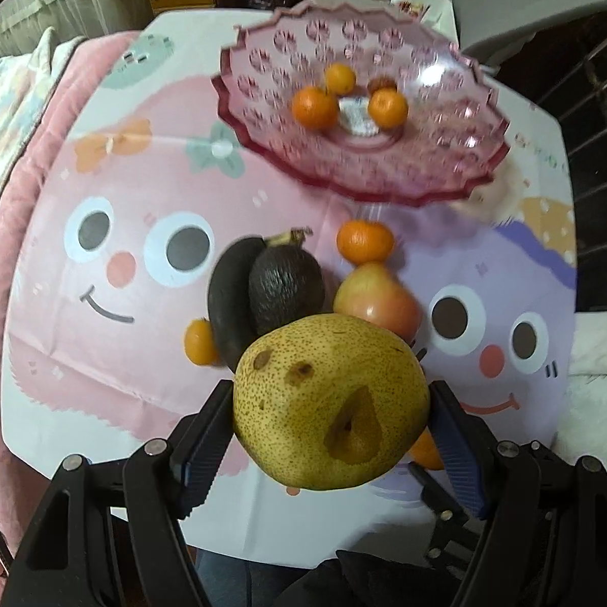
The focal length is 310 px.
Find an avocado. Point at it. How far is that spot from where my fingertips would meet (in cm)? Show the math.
Where the fingertips would meet: pixel (327, 387), depth ≈ 13.1 cm
Avocado: pixel (285, 283), depth ≈ 20.9 cm
Ahead = object depth - fingertip depth = 20.9 - 13.1 = 7.8 cm
Right of the fingertips ≈ -2.8 cm
Down from the fingertips ≈ -5.0 cm
Total distance = √(ahead² + right² + down²) = √(7.8² + (-2.8)² + (-5.0)²) = 9.7 cm
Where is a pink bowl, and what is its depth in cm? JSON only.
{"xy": [449, 145], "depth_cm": 26.5}
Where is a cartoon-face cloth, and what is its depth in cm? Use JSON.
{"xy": [133, 138], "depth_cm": 25.3}
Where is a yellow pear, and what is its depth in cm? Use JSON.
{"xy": [331, 393], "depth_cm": 9.1}
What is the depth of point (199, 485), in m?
0.074
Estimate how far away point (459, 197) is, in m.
0.216
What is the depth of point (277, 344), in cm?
9.8
